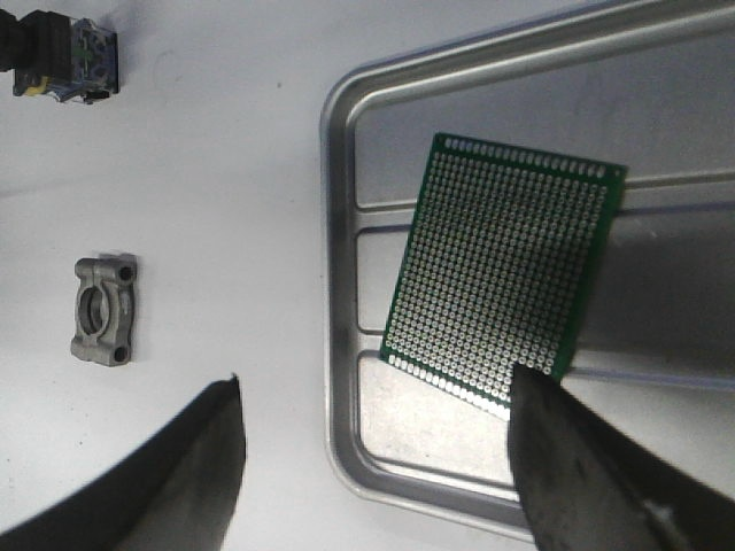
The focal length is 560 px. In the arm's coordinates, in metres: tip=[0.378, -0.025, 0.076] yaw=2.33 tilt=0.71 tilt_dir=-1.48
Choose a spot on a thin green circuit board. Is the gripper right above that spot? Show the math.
Thin green circuit board: at (511, 226)
Where the gripper would land: (503, 374)
Gap right in the image ≈ 0.005 m
Gap up in the image ≈ 0.045 m
Image right, in the arm's axes = (cos(yaw), sin(yaw)) = (cos(2.33), sin(2.33)) = (-0.688, 0.725)
Image up, in the arm's axes = (-sin(yaw), cos(yaw)) = (-0.725, -0.688)
Move = gap right × image right + gap up × image up = 0.005 × (-0.688, 0.725) + 0.045 × (-0.725, -0.688) = (-0.036, -0.027) m
New position = tip + move = (0.378, -0.025) + (-0.036, -0.027) = (0.342, -0.052) m
Length of the move = √((-0.036)² + (-0.027)²) = 0.045 m
Lined up (within 0.02 m)? 0.045 ≥ 0.02, so no
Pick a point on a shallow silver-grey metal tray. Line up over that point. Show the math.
Shallow silver-grey metal tray: at (621, 83)
Where the gripper would land: (503, 374)
Gap right in the image ≈ 0.038 m
Gap up in the image ≈ 0.080 m
Image right, in the arm's axes = (cos(yaw), sin(yaw)) = (cos(2.33), sin(2.33)) = (-0.688, 0.725)
Image up, in the arm's axes = (-sin(yaw), cos(yaw)) = (-0.725, -0.688)
Move = gap right × image right + gap up × image up = 0.038 × (-0.688, 0.725) + 0.080 × (-0.725, -0.688) = (-0.084, -0.027) m
New position = tip + move = (0.378, -0.025) + (-0.084, -0.027) = (0.294, -0.052) m
Length of the move = √((-0.084)² + (-0.027)²) = 0.088 m
Lined up before the move (within 0.02 m)? 0.088 ≥ 0.02, so no
